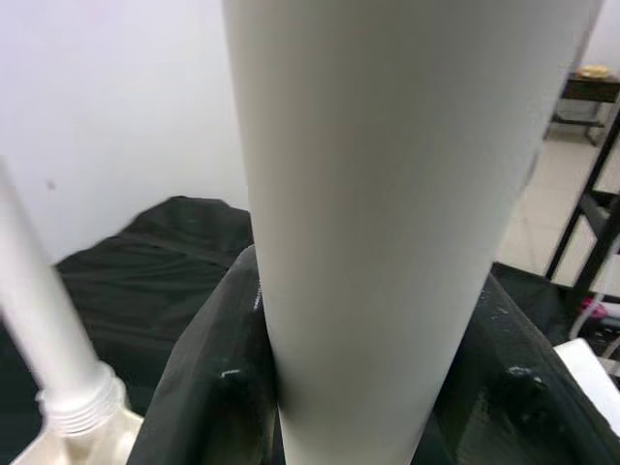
### Distance of pixel (488, 133) from camera < 0.1 m?
a) No b) Yes
b

### how far between pixel (347, 435) and pixel (438, 158)
a) 0.10 m b) 0.05 m c) 0.21 m d) 0.43 m
b

### Say the depth of pixel (254, 337).
a) 0.21 m b) 0.11 m c) 0.06 m
c

### Between pixel (336, 190) and pixel (488, 133), what's the distance? Roughly is fine.
0.02 m

### What is the Euclidean distance between pixel (506, 298) and pixel (254, 337)?
a) 0.02 m b) 0.15 m c) 0.04 m d) 0.08 m
c

### In this picture, how far from the camera is pixel (347, 435)?
a) 0.13 m b) 0.07 m
b

### Find out if pixel (506, 298) is farther than 0.03 m from the camera
a) Yes b) No
a

### At what distance from the camera does pixel (438, 158) appear?
a) 0.05 m b) 0.10 m
a

